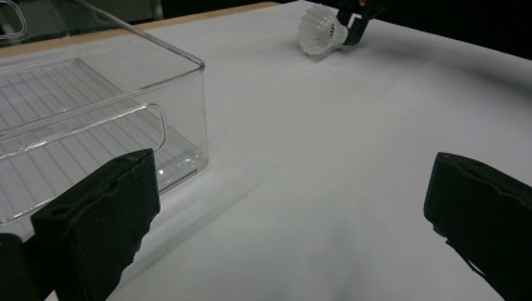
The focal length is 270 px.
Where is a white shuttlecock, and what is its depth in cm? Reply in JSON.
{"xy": [321, 31], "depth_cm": 38.1}
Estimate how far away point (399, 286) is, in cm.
14.7
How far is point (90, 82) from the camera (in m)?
0.29
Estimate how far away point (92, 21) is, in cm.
24.8
